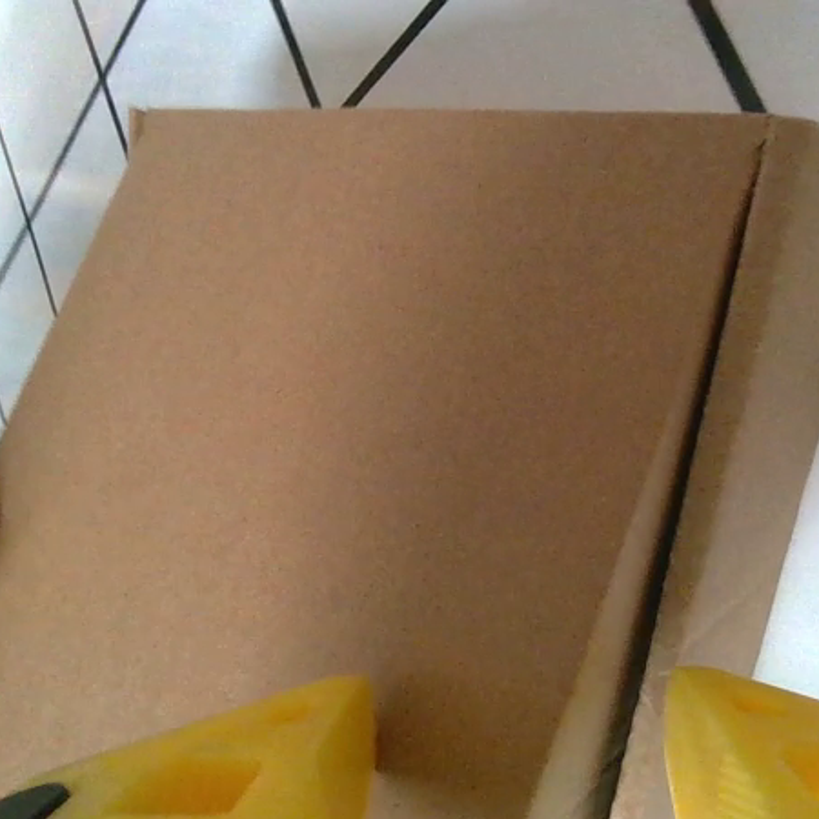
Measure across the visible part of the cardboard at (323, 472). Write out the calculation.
Real size: about 16.6 cm
Edges: (0, 445), (793, 513)
Size in pixels = sqrt((793 - 0)^2 + (513 - 445)^2) = 796 px
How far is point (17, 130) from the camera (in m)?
0.333
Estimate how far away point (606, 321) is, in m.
0.093
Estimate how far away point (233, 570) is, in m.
0.118
